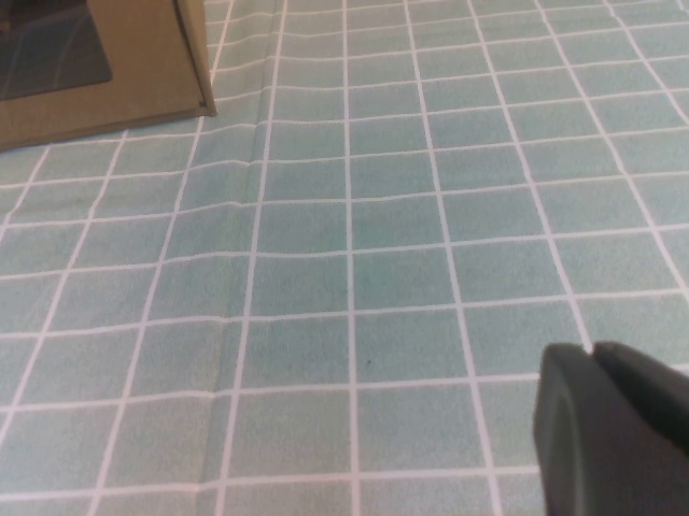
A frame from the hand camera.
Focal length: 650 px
* **deeper object, the surface at (x=672, y=307) vs the surface at (x=56, y=85):** The surface at (x=56, y=85)
* **camera range to the surface at (x=465, y=490):** 222 mm
* **point-to-point distance the surface at (x=648, y=118)–the surface at (x=465, y=490):** 246 mm
* **the surface at (x=313, y=118) vs the surface at (x=579, y=304) nearer camera:** The surface at (x=579, y=304)
* **distance from the surface at (x=672, y=307) to the surface at (x=579, y=304):** 36 mm
